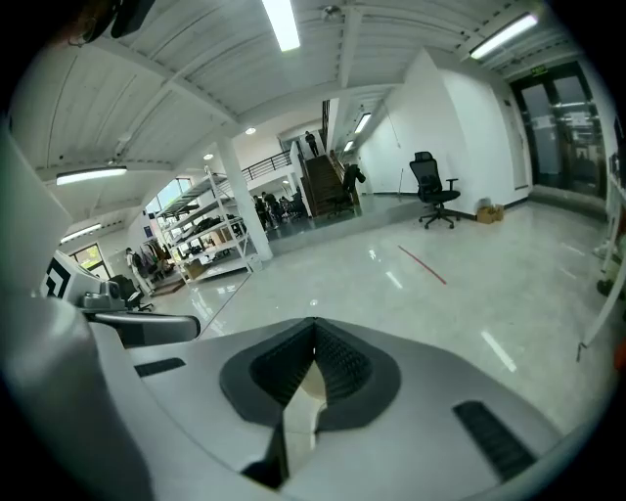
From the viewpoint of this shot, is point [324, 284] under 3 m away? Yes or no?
yes

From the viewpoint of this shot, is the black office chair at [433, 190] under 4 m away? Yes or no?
yes

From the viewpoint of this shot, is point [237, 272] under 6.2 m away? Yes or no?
yes

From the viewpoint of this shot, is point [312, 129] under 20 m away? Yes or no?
yes

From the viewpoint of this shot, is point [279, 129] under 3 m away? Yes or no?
no

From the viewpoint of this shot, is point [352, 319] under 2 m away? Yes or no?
yes

